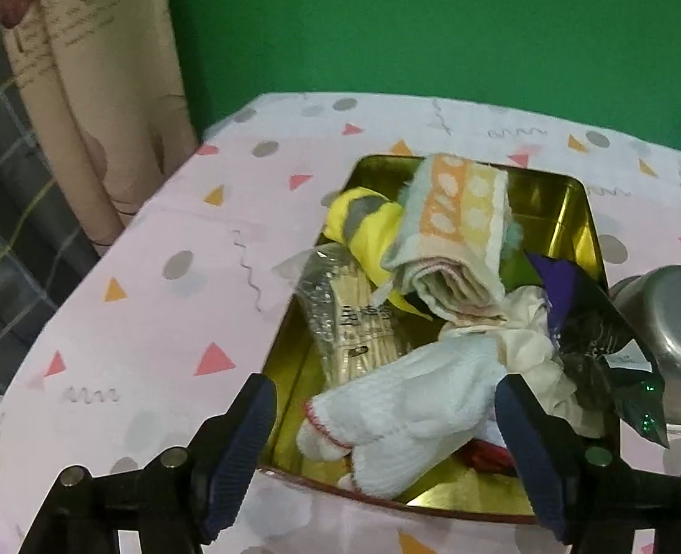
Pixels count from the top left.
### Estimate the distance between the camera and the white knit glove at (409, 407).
Approximately 139 mm.

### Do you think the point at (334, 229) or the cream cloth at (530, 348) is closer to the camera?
The cream cloth at (530, 348) is closest.

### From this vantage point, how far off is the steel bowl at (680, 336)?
About 153 mm.

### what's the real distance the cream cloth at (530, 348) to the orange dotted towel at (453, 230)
roughly 67 mm

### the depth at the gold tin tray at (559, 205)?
The camera is 258 mm from the gold tin tray at (559, 205).

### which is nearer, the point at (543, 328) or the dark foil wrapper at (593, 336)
The dark foil wrapper at (593, 336) is in front.

